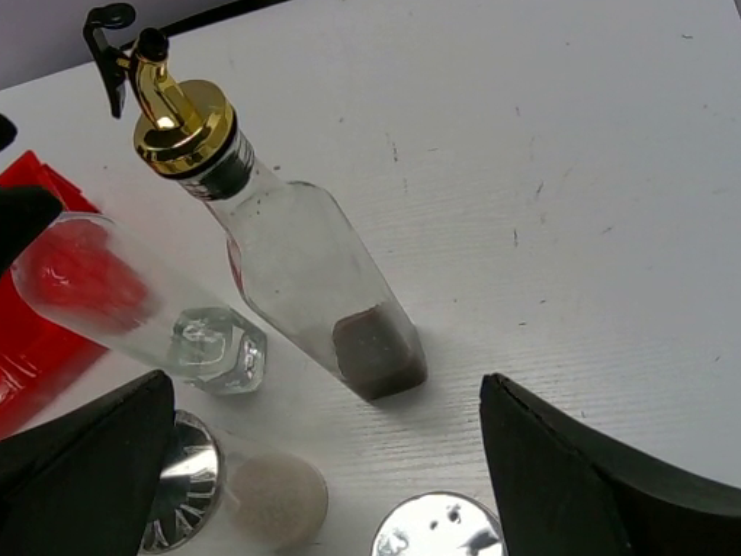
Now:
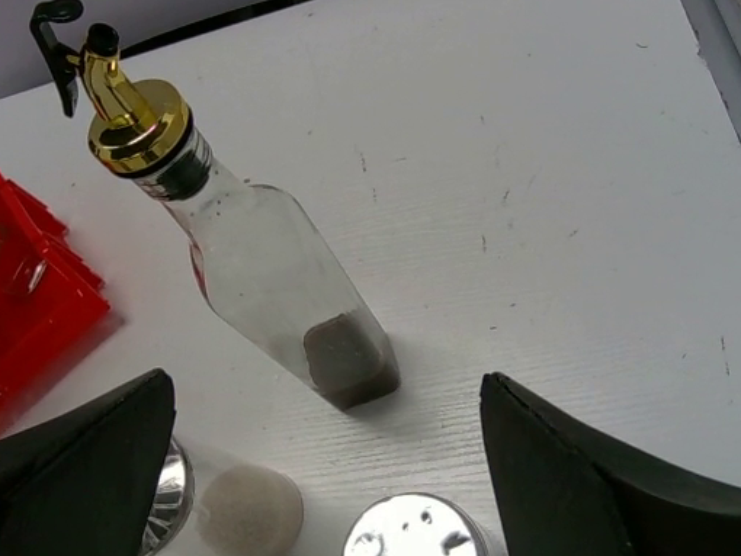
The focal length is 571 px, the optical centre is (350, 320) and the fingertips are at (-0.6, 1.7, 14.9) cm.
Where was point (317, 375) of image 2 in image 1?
[346, 367]
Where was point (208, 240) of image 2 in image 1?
[246, 238]
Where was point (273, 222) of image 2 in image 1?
[310, 220]
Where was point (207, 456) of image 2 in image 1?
[238, 446]
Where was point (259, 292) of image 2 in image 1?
[293, 288]
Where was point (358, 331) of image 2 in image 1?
[387, 325]
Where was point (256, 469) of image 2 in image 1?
[283, 458]
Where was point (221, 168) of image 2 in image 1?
[262, 167]
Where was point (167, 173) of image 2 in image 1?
[211, 174]
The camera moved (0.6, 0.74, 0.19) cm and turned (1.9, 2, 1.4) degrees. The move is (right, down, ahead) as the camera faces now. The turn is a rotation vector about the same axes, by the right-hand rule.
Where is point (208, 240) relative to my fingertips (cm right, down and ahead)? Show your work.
Same point in image 1: (246, 238)
Lens distortion: small
Corrected for the turn = (246, 238) rotated by (-1.9, -2, -1.4) degrees = (224, 260)
Shift in y = 260 - 240 = 20 px
Pixels from centre = 260 - 320 = -60 px
Depth = (focal length × move down - pixels from centre × move ahead) / shift = (571 × 0.74 - (-60) × 0.19) / 20 = (422.54 - (-11.4)) / 20 = 433.94 / 20 = 21.7 cm
Right of the camera = (x - centre x) × depth / focal length = (208 - 350) × 21.7 / 571 = -5.4 cm
Down from the camera = (y - centre y) × depth / focal length = (240 - 320) × 21.7 / 571 = -3.0 cm
From the fingertips = (right, down, depth) - fingertips = (-5.4, -3.0, 21.7) - (-0.6, 1.7, 14.9) = (-4.8, -4.7, 6.8) cm
Between the fingers? no
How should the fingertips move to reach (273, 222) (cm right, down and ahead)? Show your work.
Same point in image 1: (310, 220)
Lens distortion: small
Corrected for the turn = (310, 220) rotated by (-1.9, -2, -1.4) degrees = (288, 240)
Shift in y = 240 - 222 = 18 px
Pixels from centre = 240 - 320 = -80 px
Depth = (focal length × move down - pixels from centre × move ahead) / shift = (571 × 0.74 - (-80) × 0.19) / 18 = (422.54 - (-15.2)) / 18 = 437.74 / 18 = 24.3 cm
Right of the camera = (x - centre x) × depth / focal length = (273 - 350) × 24.3 / 571 = -3.3 cm
Down from the camera = (y - centre y) × depth / focal length = (222 - 320) × 24.3 / 571 = -4.2 cm
From the fingertips = (right, down, depth) - fingertips = (-3.3, -4.2, 24.3) - (-0.6, 1.7, 14.9) = (-2.7, -5.9, 9.4) cm
Between the fingers? no
